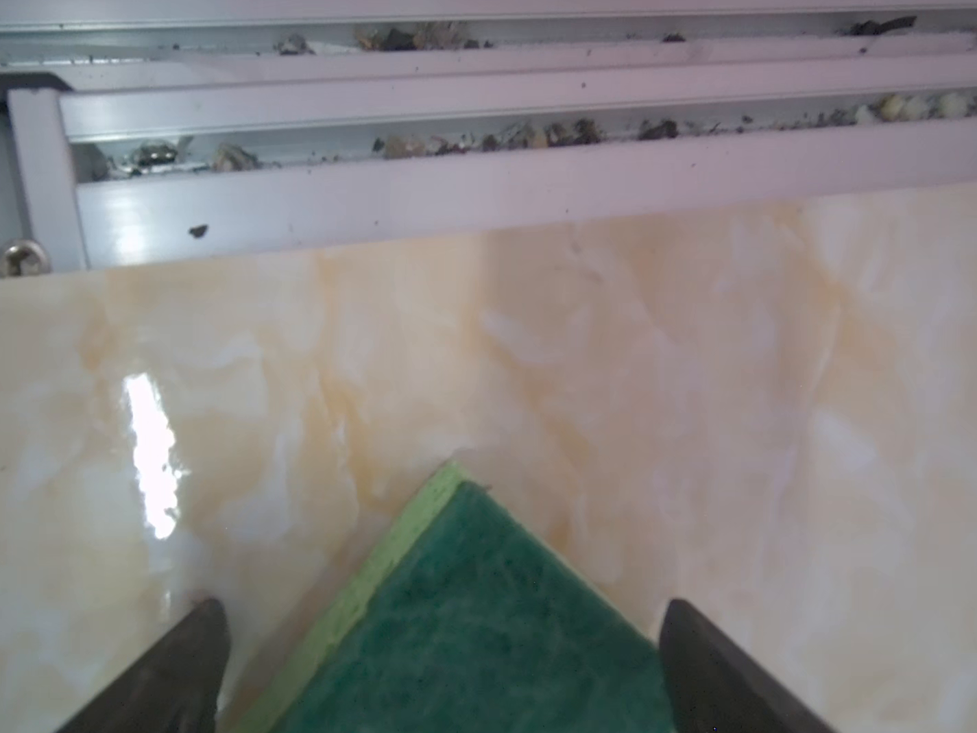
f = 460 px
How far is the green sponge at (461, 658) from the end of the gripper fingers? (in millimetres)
12 mm

